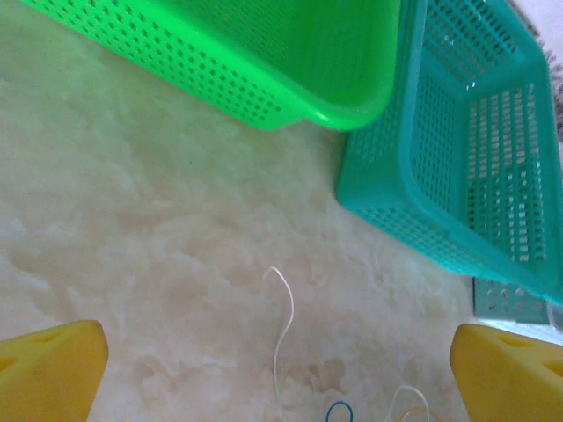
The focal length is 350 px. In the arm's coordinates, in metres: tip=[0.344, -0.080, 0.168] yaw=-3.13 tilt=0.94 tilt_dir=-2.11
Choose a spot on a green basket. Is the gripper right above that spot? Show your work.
Green basket: at (223, 54)
Where the gripper would land: (135, 328)
Gap right in the image ≈ 0.003 m
Gap up in the image ≈ 0.136 m
Image right, in the arm's axes = (cos(yaw), sin(yaw)) = (cos(-3.13), sin(-3.13)) = (-1.000, -0.012)
Image up, in the arm's axes = (-sin(yaw), cos(yaw)) = (0.012, -1.000)
Move = gap right * image right + gap up * image up = 0.003 * (-1.000, -0.012) + 0.136 * (0.012, -1.000) = (-0.001, -0.136) m
Target = tip + move = (0.344, -0.080) + (-0.001, -0.136) = (0.343, -0.216) m
Distance to move = sqrt((-0.001)^2 + (-0.136)^2) = 0.136 m
Lined up (within 0.02 m)? 0.136 >= 0.02, so no
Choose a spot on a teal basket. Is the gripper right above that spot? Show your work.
Teal basket: at (454, 171)
Where the gripper would land: (135, 328)
Gap right in the image ≈ 0.374 m
Gap up in the image ≈ 0.195 m
Image right, in the arm's axes = (cos(yaw), sin(yaw)) = (cos(-3.13), sin(-3.13)) = (-1.000, -0.012)
Image up, in the arm's axes = (-sin(yaw), cos(yaw)) = (0.012, -1.000)
Move = gap right * image right + gap up * image up = 0.374 * (-1.000, -0.012) + 0.195 * (0.012, -1.000) = (-0.372, -0.199) m
Target = tip + move = (0.344, -0.080) + (-0.372, -0.199) = (-0.028, -0.279) m
Distance to move = sqrt((-0.372)^2 + (-0.199)^2) = 0.422 m
Lined up (within 0.02 m)? 0.422 >= 0.02, so no
